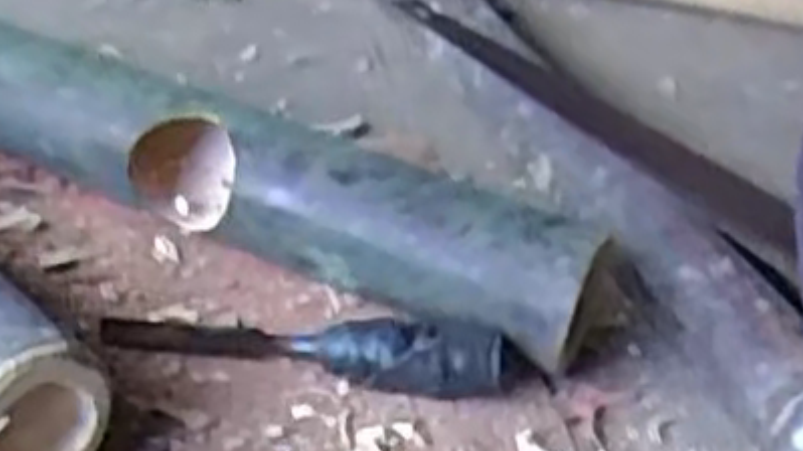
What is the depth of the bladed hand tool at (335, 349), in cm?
73.2
